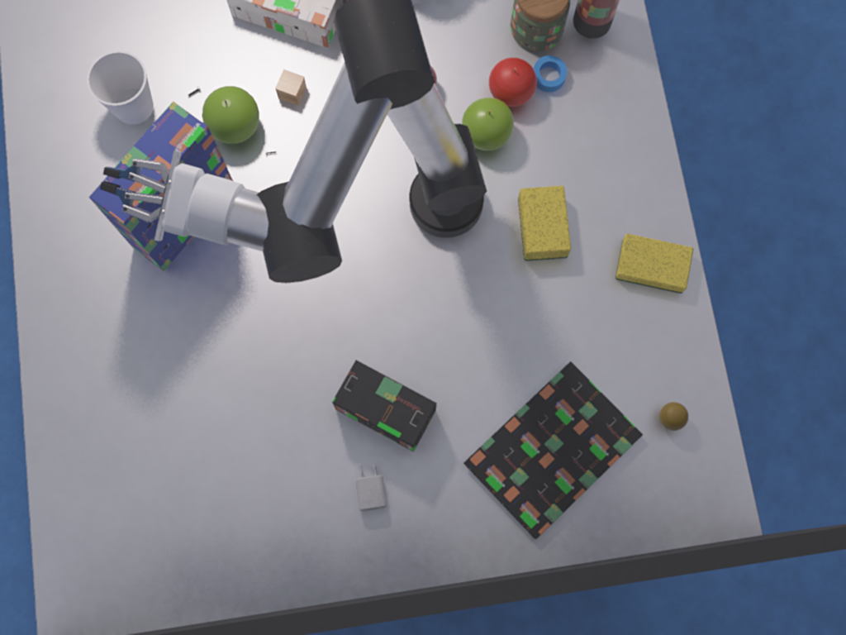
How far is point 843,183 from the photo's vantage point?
8.525ft

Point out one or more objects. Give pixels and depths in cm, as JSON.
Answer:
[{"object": "ball", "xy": [673, 416], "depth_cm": 146.9}, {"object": "sponge", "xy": [544, 223], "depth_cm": 153.5}]

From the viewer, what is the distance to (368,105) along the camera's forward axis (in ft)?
3.557

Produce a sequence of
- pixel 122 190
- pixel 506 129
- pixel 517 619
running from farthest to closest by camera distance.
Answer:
pixel 517 619 → pixel 506 129 → pixel 122 190

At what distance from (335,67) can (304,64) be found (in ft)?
0.154

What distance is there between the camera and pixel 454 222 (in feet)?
5.049

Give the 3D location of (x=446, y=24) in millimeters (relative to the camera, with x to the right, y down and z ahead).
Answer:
(36, -451, 1652)

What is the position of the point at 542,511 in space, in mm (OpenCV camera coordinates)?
(163, 264, 1463)

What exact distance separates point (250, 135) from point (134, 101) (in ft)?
0.558

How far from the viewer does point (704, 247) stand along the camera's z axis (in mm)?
2559

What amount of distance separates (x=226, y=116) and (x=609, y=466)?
0.731 m

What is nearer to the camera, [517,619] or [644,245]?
[644,245]

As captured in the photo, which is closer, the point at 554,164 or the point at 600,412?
the point at 600,412

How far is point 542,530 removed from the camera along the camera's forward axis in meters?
1.457

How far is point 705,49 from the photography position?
268.2cm

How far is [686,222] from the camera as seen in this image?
157.7 cm

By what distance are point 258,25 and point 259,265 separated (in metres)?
0.386

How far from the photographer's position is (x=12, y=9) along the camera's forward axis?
5.433 ft
